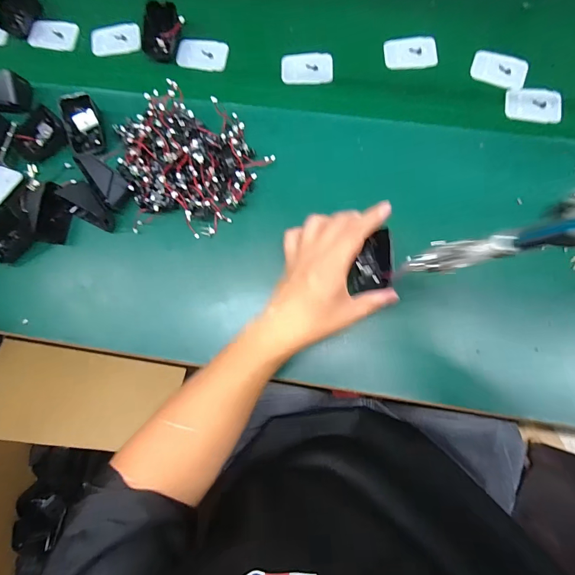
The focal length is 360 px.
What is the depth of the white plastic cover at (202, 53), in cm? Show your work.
Opposite edges: (177, 51), (227, 58)
True span ~ 7.2 cm
Span in pixels = sqrt((227 - 177)**2 + (58 - 51)**2) = 50 px
Depth = focal length * true span / span in pixels = 360 * 7.2 / 50 = 51.8 cm
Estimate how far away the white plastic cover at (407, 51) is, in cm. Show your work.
Opposite edges: (383, 56), (437, 51)
True span ~ 7.3 cm
Span in pixels = sqrt((437 - 383)**2 + (56 - 51)**2) = 54 px
Depth = focal length * true span / span in pixels = 360 * 7.3 / 54 = 48.7 cm
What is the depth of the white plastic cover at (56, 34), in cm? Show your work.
Opposite edges: (30, 32), (77, 38)
True span ~ 7.0 cm
Span in pixels = sqrt((77 - 30)**2 + (38 - 32)**2) = 47 px
Depth = focal length * true span / span in pixels = 360 * 7.0 / 47 = 53.6 cm
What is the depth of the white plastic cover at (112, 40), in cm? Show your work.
Opposite edges: (90, 43), (140, 36)
True span ~ 7.3 cm
Span in pixels = sqrt((140 - 90)**2 + (43 - 36)**2) = 50 px
Depth = focal length * true span / span in pixels = 360 * 7.3 / 50 = 52.6 cm
